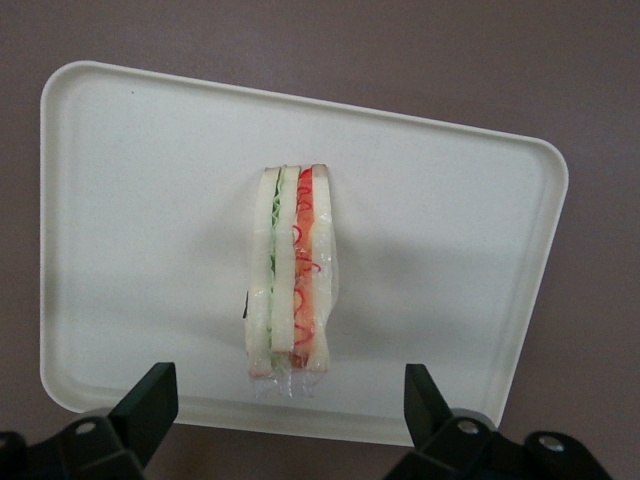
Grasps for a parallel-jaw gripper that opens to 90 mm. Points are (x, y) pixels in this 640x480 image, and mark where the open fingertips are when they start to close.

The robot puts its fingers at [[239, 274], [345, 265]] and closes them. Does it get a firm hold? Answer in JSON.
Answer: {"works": true}

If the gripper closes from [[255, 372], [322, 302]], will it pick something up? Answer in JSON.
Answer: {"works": false, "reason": "finger_hits_object"}

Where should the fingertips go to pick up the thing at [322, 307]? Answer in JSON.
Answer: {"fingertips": [[232, 271], [350, 272]]}

